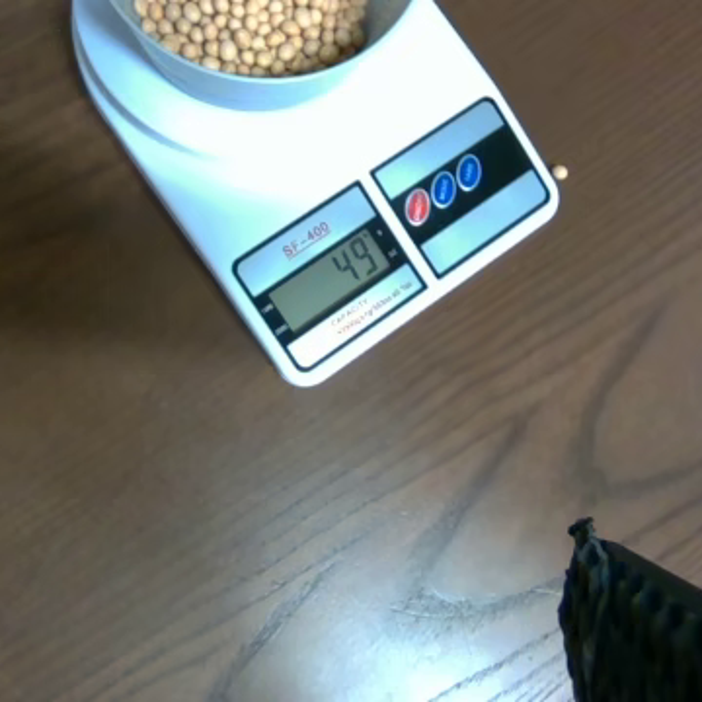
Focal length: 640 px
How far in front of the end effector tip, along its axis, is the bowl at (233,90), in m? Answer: 0.164m
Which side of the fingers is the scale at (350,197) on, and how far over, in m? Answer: 0.034m right
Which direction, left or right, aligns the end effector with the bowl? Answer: Left
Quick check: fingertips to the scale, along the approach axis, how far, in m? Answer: 0.201m
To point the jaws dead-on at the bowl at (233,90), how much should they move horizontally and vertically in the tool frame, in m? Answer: 0.013m left, then 0.057m up
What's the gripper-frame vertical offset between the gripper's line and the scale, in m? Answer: 0.012m up
